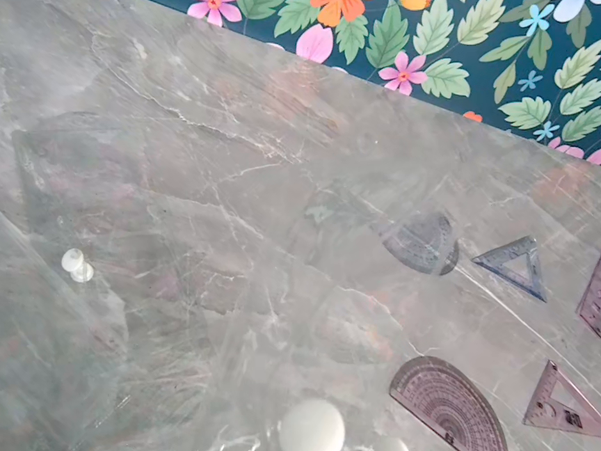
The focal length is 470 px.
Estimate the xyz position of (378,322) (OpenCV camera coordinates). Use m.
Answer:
(0.057, 0.068, 0.349)

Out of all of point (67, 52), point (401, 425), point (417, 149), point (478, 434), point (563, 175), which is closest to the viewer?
point (401, 425)

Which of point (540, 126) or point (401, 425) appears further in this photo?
point (540, 126)

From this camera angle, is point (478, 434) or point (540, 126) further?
point (540, 126)

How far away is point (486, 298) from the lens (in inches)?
16.65

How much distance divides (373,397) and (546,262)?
294mm

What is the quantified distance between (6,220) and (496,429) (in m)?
0.351

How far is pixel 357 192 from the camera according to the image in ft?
1.394

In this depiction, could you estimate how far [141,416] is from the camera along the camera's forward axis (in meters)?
0.241

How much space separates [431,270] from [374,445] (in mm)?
164

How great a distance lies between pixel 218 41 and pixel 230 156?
14.8 centimetres

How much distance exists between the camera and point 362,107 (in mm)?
512

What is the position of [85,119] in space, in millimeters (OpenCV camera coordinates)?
(-156, -72, 333)

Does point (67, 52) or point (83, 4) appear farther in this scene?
point (83, 4)

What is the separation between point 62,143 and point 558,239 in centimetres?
51.5

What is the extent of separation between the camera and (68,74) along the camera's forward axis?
35.1 cm

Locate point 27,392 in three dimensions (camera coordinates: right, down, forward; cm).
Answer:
(-13.3, 7.6, 22.4)

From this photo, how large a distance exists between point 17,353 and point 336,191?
0.266m

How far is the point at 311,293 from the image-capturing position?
0.336m

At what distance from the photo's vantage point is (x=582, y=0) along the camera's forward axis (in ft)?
1.777

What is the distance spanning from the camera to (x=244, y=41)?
482 millimetres

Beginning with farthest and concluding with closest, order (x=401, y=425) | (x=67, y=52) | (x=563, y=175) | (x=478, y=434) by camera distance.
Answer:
(x=563, y=175), (x=67, y=52), (x=478, y=434), (x=401, y=425)

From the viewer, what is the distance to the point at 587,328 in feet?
1.532
